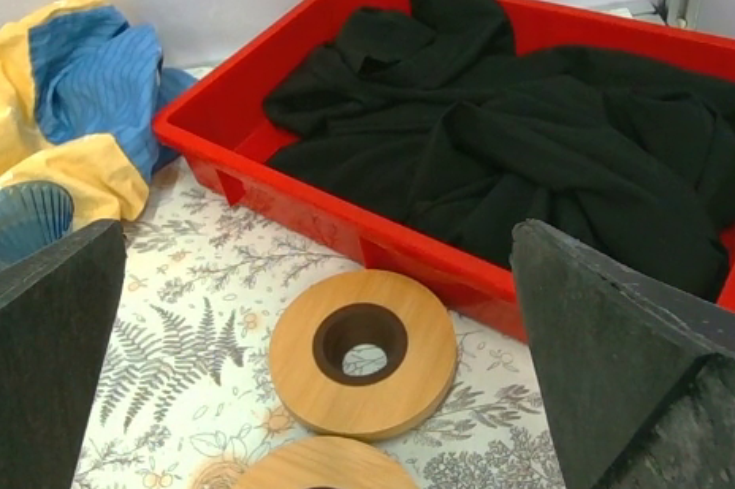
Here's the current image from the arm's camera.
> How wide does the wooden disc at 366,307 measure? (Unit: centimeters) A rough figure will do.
12cm
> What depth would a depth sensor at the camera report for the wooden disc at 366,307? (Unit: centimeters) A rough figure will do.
46cm
